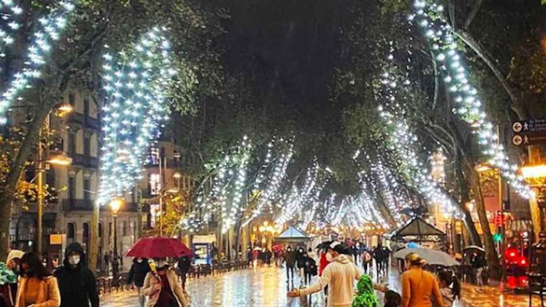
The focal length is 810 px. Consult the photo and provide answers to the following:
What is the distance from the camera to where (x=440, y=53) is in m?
31.5

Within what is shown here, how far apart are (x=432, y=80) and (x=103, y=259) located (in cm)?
2916

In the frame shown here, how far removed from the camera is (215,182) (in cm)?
6009

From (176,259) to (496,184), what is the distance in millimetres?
21406

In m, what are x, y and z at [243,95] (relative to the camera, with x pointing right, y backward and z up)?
(-1.91, -52.41, 3.78)

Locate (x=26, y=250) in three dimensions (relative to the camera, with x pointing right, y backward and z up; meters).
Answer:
(-15.12, -49.81, -5.98)

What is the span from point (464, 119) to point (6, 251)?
20.5 metres

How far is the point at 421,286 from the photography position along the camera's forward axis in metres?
10.9

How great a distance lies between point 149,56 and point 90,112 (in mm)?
35307

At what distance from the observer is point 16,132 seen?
31734 mm

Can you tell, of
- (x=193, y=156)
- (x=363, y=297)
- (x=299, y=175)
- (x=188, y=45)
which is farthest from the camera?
(x=299, y=175)

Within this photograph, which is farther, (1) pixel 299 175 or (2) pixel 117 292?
(1) pixel 299 175

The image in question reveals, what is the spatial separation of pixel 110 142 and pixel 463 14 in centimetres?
1982

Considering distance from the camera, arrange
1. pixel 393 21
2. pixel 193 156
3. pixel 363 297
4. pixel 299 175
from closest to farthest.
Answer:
pixel 363 297
pixel 393 21
pixel 193 156
pixel 299 175

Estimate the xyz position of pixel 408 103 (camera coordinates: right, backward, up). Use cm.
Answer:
(607, -3628, 226)

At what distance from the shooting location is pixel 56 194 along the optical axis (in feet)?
172

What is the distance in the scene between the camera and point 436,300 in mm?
11125

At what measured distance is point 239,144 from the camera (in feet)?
173

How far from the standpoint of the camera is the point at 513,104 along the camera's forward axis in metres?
24.0

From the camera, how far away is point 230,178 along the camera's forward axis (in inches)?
2292

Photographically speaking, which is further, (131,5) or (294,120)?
(294,120)

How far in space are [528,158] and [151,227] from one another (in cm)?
5050

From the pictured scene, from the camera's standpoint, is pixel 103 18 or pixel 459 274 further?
pixel 459 274
